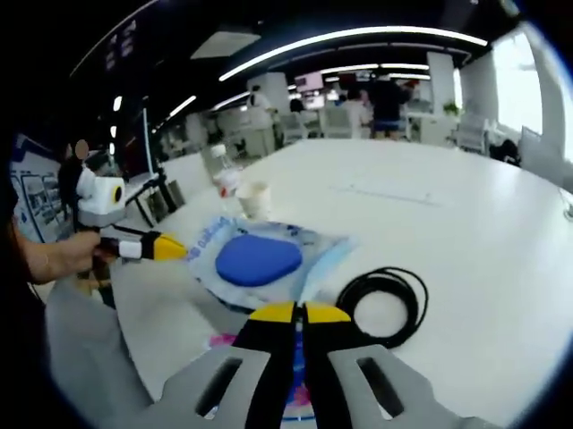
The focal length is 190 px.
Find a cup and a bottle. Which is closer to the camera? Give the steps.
Cup: at (253, 203), depth ≈ 34.3 cm
Bottle: at (227, 173), depth ≈ 37.7 cm
Depths: 34.3 < 37.7
Closer to the camera: cup
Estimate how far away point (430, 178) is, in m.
0.440
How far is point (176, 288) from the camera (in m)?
0.277
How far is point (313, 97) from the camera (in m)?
3.041
